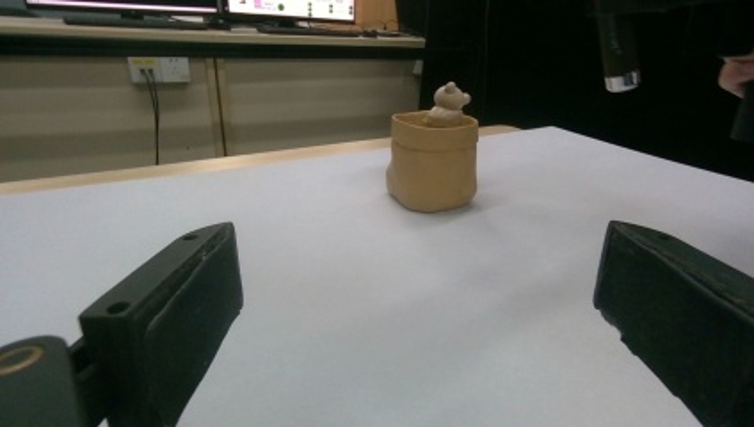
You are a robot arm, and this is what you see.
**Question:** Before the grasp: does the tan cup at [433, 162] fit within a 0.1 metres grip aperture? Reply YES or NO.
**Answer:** YES

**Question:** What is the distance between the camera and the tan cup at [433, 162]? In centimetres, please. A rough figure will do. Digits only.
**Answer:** 32

